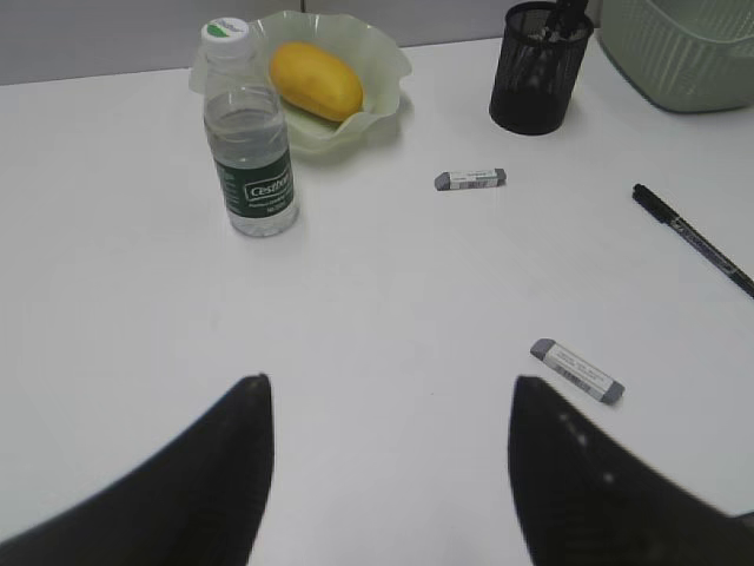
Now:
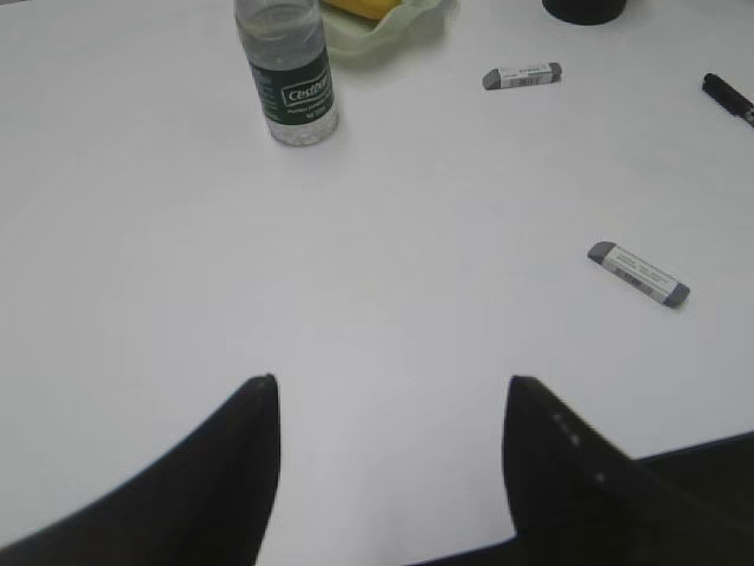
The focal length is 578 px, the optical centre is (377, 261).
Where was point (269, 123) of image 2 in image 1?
[230, 215]
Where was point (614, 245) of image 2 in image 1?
[554, 343]
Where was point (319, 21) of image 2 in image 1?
[283, 126]
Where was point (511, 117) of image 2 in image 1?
[461, 216]
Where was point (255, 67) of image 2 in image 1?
[219, 165]
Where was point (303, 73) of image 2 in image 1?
[265, 172]
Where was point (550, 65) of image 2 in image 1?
[496, 171]
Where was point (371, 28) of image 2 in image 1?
[333, 130]
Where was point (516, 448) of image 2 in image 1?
on the gripper
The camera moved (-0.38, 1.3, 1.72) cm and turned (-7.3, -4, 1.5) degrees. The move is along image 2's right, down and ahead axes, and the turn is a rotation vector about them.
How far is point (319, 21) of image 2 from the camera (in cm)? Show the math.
Same point in image 1: (283, 126)
Lens distortion: small
Without the rotation = (283, 126) rotated by (7.3, 4, -1.5) degrees = (317, 49)
Parallax in y = 49 - 21 = 28 px
Pixels from centre = 49 - 261 = -212 px
Depth = (focal length · move down - pixels from centre · move ahead) / parallax = (578 · 1.3 - (-212) · 1.72) / 28 = (751.4 - (-364.64)) / 28 = 1116.04 / 28 = 39.9 cm
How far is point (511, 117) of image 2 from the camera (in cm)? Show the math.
Same point in image 1: (461, 216)
Lens distortion: small
Without the rotation = (461, 216) rotated by (7.3, 4, -1.5) degrees = (502, 137)
Parallax in y = 137 - 117 = 20 px
Pixels from centre = 137 - 261 = -124 px
Depth = (focal length · move down - pixels from centre · move ahead) / parallax = (578 · 1.3 - (-124) · 1.72) / 20 = (751.4 - (-213.28)) / 20 = 964.68 / 20 = 48.2 cm
